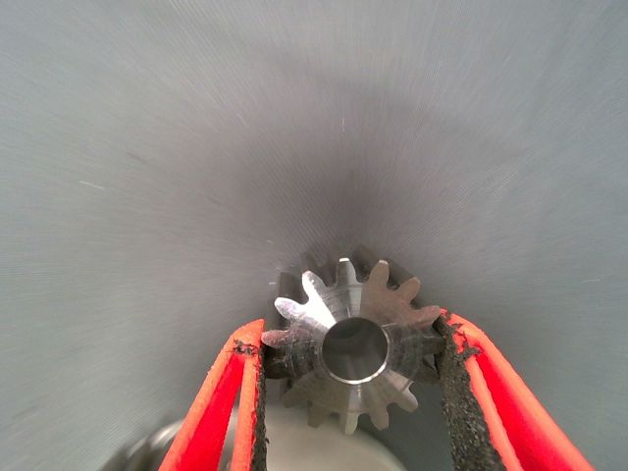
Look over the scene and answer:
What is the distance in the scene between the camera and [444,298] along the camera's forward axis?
10.7cm

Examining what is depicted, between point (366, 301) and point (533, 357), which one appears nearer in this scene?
point (366, 301)

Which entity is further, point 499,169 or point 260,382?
point 499,169

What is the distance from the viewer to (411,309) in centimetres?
8.2

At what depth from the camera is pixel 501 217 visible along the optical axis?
105 millimetres

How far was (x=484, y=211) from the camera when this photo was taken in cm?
10.5

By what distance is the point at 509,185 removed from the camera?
0.104 metres

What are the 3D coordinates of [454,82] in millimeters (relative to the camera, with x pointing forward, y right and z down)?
(99, 36, -39)

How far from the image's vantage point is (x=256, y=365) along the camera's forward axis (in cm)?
7.9

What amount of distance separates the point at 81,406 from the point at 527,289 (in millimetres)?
128

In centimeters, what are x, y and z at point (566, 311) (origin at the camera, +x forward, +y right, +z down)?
(11.2, 7.4, 2.4)

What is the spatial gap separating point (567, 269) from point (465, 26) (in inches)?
2.93

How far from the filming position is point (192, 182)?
0.096 m

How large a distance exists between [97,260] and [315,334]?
0.196ft

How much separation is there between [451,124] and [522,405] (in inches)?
2.71

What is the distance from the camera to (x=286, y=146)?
3.82 inches

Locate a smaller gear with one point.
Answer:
(353, 347)
